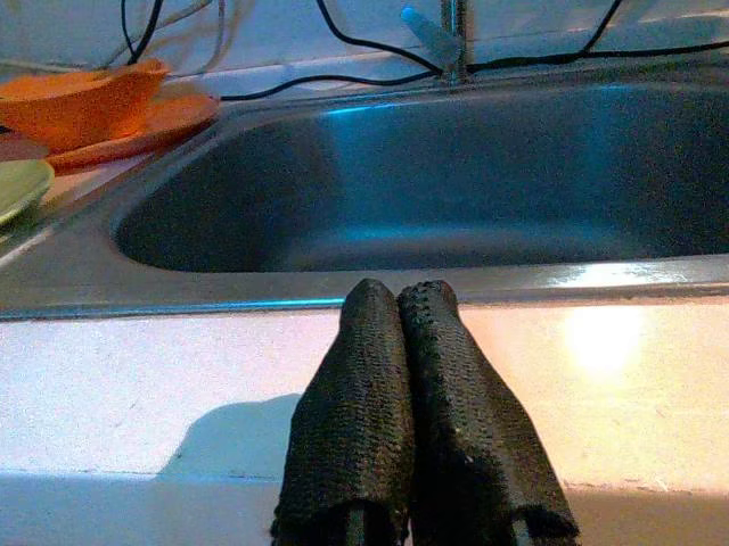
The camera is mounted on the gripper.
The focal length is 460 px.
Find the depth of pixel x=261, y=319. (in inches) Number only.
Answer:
5.9
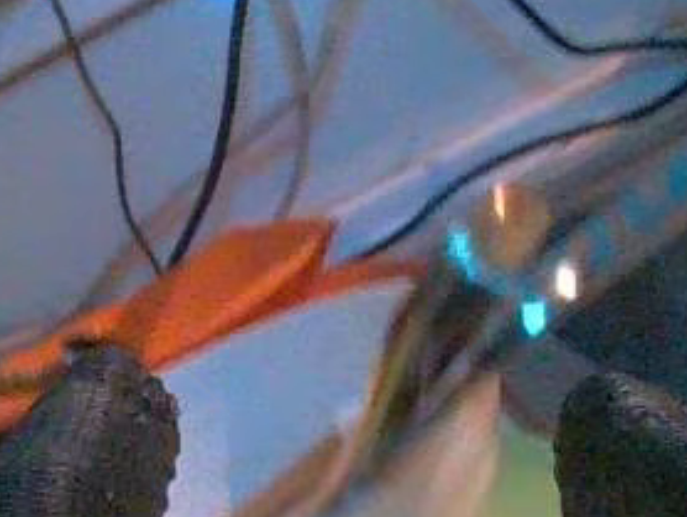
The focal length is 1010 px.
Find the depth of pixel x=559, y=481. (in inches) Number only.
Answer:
3.9
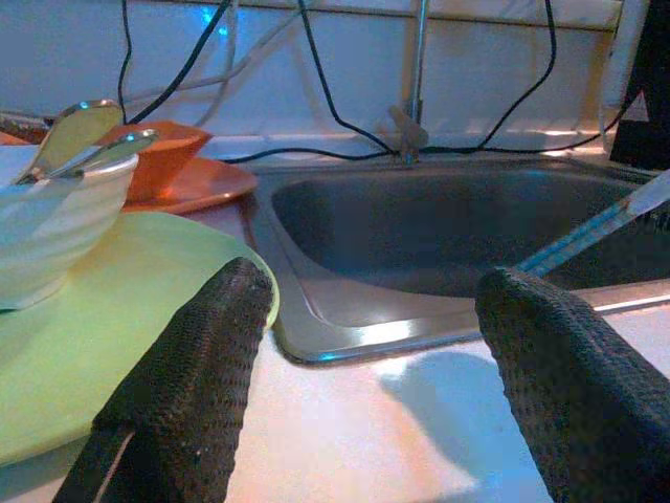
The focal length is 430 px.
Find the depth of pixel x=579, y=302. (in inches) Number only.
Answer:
3.0
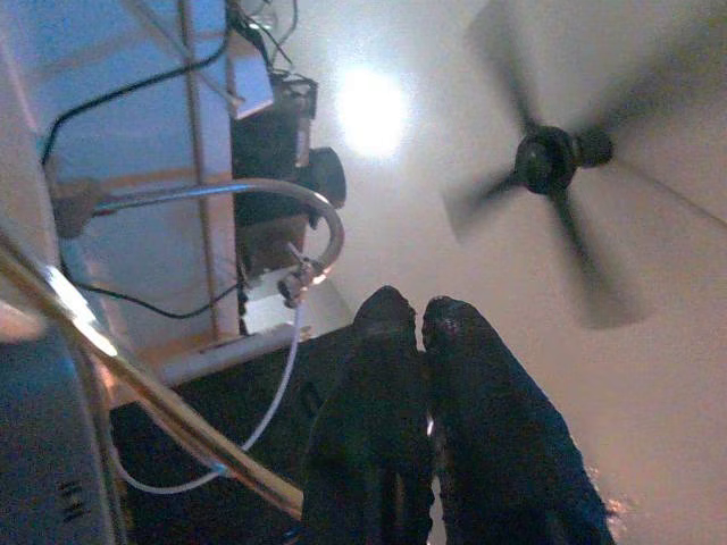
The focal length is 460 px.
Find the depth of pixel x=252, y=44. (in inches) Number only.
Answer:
19.3
